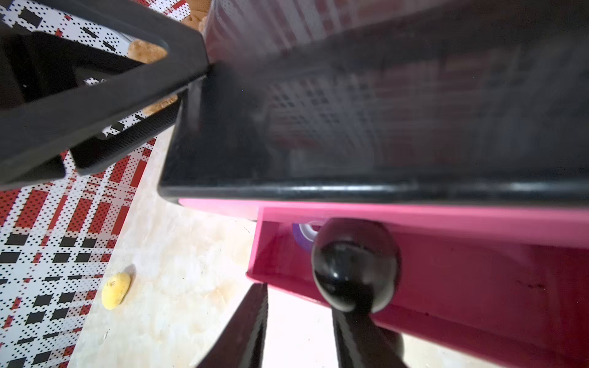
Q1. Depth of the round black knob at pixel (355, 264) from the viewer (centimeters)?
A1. I'd say 6.6 centimeters.

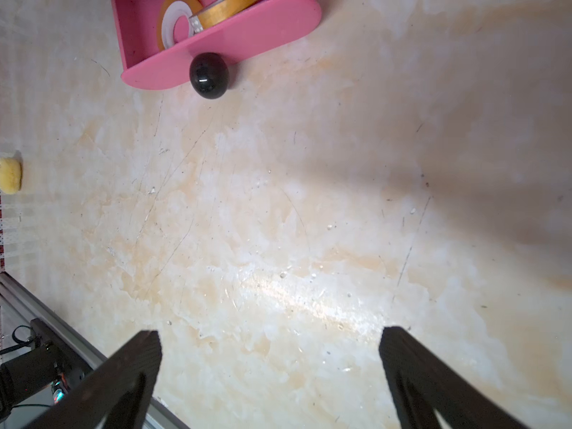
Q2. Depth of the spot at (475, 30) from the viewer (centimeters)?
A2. I'd say 14.0 centimeters.

